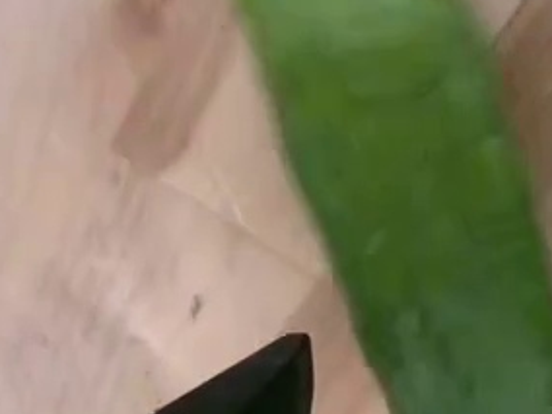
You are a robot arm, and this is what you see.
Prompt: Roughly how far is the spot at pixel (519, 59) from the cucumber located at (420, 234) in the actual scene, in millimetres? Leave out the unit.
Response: 48

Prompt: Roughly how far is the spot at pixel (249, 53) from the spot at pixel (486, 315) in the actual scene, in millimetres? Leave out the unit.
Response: 64

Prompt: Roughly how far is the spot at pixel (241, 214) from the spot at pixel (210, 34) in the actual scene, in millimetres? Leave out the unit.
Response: 34

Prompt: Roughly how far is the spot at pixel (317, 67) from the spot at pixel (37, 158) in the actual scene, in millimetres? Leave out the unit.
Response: 73

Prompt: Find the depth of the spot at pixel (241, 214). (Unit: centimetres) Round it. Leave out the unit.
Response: 13

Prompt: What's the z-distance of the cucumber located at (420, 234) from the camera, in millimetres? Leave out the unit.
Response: 79

